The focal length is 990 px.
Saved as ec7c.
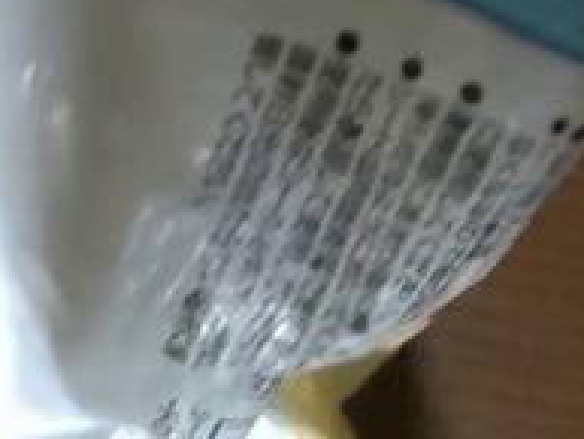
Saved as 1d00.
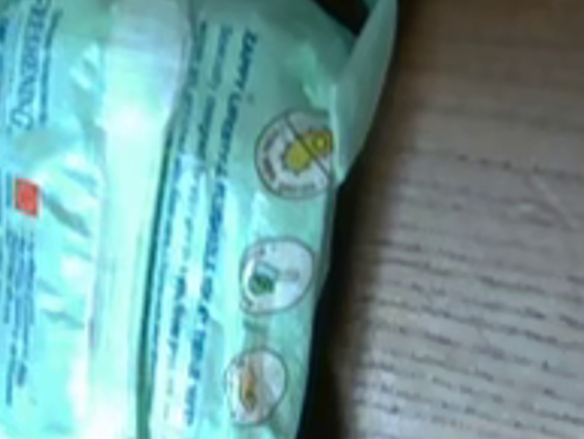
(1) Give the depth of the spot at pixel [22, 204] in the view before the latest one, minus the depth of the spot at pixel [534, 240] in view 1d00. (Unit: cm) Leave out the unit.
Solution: -4.7
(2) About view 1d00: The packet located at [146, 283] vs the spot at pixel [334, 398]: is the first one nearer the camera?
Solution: yes
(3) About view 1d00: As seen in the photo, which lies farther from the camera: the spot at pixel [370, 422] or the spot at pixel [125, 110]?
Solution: spot at pixel [370, 422]
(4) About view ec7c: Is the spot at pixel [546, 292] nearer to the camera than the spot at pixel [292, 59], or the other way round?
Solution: spot at pixel [292, 59]
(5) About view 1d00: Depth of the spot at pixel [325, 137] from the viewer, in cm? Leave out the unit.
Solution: 13.0
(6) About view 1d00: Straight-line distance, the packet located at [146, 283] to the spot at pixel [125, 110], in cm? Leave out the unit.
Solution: 2.5
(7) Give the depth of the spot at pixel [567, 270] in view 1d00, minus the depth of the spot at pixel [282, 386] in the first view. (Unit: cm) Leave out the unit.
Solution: 2.9
